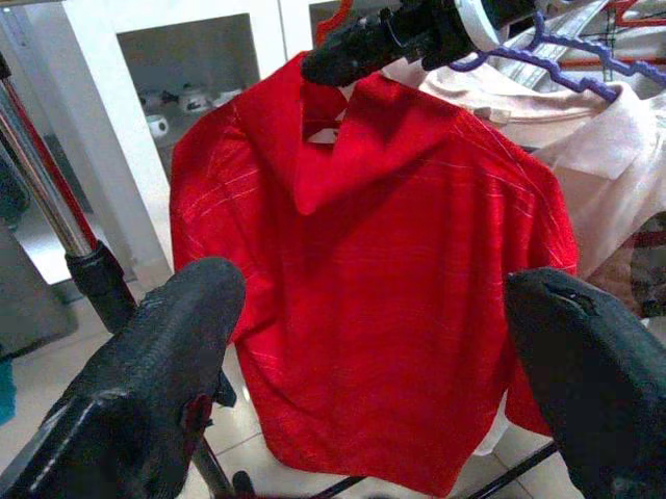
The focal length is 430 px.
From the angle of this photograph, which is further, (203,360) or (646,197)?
(646,197)

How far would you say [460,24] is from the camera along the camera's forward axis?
0.228 meters

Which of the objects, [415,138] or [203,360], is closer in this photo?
[203,360]

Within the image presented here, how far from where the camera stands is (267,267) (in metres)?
0.452

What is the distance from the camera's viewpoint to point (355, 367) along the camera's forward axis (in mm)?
498

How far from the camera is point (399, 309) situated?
1.432 ft

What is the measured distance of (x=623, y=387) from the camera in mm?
63

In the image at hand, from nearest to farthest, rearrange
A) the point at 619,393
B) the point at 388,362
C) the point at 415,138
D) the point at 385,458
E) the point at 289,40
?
the point at 619,393, the point at 415,138, the point at 388,362, the point at 385,458, the point at 289,40

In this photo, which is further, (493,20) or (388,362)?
(388,362)

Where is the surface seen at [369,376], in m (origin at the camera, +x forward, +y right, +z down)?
(0.508, 0.042, 0.152)

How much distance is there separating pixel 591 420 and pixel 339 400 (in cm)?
50.2

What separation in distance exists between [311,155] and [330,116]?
0.043 m

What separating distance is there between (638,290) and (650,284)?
1.3 centimetres

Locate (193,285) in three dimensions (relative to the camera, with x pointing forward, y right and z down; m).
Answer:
(0.079, -0.027, 0.006)

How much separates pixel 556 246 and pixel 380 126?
166mm

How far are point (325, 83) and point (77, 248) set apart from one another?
0.709 feet

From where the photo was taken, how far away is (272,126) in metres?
0.335

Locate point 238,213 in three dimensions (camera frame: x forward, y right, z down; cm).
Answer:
(40.9, -9.4, -3.7)

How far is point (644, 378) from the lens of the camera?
0.199 feet

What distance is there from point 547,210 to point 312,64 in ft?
0.671

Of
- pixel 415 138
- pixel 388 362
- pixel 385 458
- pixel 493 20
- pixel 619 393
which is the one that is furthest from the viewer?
pixel 385 458

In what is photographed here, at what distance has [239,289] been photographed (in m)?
0.097

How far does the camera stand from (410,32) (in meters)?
0.240
